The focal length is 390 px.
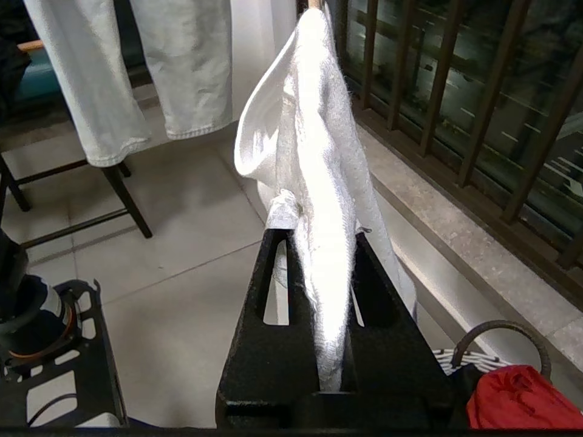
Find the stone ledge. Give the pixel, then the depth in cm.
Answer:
[494, 255], 78.1 cm

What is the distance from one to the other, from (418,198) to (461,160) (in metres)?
0.126

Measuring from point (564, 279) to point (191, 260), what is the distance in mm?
924

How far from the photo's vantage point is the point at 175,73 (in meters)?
0.841

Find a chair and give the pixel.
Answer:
(127, 198)

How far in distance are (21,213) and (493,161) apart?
1592mm

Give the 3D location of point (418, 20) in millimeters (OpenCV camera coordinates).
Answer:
(285, -445, 893)

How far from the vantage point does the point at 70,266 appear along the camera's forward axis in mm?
1244

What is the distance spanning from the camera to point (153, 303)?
109.2cm

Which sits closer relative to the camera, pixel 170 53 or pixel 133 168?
pixel 170 53

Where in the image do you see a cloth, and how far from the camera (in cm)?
[518, 403], 51.1 cm

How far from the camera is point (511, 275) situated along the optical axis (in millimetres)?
742

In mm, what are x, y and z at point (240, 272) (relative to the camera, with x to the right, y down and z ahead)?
(-148, 156, 1131)

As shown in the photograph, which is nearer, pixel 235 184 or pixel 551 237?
pixel 551 237

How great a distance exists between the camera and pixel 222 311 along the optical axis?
104.3 cm

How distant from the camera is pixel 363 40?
3.513 feet

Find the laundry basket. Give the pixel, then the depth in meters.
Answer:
(461,358), 0.601 meters

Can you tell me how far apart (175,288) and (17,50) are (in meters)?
0.701

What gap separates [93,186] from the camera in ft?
5.055

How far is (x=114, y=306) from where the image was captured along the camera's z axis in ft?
3.629

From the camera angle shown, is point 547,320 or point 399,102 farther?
point 399,102
